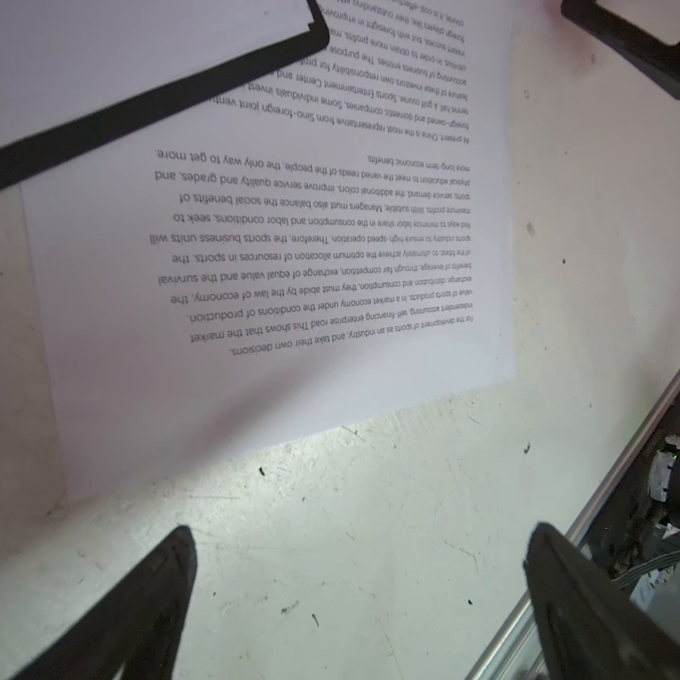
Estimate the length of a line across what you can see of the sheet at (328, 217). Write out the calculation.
Actual span ≈ 21.3 cm
Edge pixels: (37, 288), (509, 174)
Span in pixels = √((509 − 37)² + (288 − 174)²) = 486 px
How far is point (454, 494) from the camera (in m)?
0.20
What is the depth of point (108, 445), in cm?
12.0
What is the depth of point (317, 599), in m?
0.16
